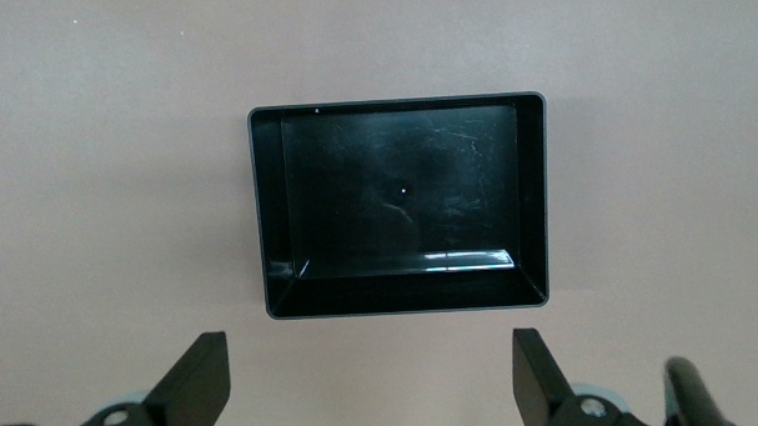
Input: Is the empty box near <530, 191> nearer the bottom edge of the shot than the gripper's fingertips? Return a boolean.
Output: False.
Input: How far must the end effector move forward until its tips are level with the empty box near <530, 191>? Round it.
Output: Along the tool axis, the empty box near <530, 191> sits beyond the tool tip by 41 cm.
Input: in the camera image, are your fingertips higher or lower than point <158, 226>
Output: In the camera image, the fingertips appear lower than point <158, 226>.
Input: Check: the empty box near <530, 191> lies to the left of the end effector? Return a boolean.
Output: False
